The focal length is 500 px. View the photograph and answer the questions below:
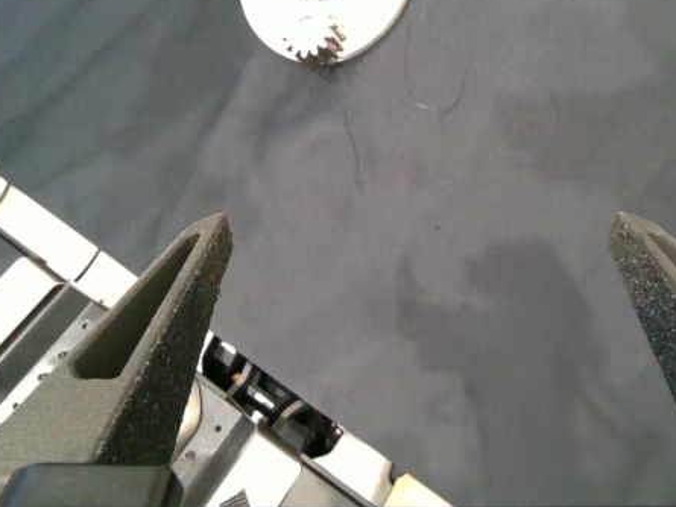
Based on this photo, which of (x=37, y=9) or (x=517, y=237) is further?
(x=37, y=9)

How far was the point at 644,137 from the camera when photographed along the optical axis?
301mm

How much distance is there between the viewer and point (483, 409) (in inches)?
13.40

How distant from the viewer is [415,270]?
1.164 ft

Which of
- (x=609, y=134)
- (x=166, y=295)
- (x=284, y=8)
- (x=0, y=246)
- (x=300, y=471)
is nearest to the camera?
(x=166, y=295)

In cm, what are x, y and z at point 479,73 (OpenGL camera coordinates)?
(9.9, 12.5, -33.5)

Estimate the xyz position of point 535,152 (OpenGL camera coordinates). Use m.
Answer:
(0.134, 0.068, -0.324)

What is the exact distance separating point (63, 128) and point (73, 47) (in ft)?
0.24

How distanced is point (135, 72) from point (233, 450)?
33.9cm

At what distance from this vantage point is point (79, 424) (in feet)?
0.24

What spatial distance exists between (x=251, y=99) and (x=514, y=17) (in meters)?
0.20

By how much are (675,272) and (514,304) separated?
245 millimetres

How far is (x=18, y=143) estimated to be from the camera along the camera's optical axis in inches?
18.74

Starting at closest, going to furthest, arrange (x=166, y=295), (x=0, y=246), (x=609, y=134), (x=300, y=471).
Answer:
(x=166, y=295)
(x=609, y=134)
(x=300, y=471)
(x=0, y=246)

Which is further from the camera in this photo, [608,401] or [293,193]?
[293,193]

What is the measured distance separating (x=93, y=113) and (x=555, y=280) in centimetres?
40.7

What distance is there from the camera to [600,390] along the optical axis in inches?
12.37

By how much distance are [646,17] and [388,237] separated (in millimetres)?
221

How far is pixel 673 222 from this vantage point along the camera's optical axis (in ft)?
0.97

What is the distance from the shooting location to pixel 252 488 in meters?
0.43

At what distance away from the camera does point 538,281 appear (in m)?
0.33

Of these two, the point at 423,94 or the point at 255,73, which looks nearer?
the point at 423,94

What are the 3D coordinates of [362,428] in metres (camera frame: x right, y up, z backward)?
(0.019, -0.132, -0.371)
